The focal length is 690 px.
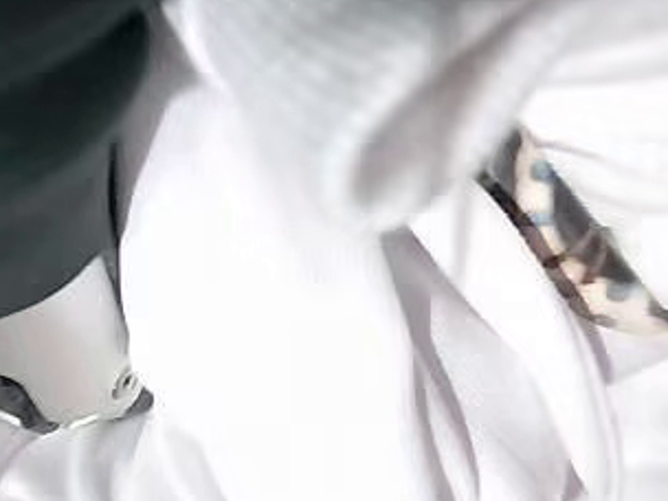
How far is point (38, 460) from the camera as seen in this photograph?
119 millimetres

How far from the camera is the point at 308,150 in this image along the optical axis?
0.252 ft

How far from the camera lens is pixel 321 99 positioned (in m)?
0.074

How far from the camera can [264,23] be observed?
75 millimetres

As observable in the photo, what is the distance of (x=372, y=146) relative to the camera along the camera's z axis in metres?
0.076

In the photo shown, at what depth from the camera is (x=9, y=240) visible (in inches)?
3.11

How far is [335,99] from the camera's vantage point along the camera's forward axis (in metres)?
0.074

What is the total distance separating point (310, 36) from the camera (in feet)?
0.242

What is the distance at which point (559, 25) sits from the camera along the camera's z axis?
76 millimetres
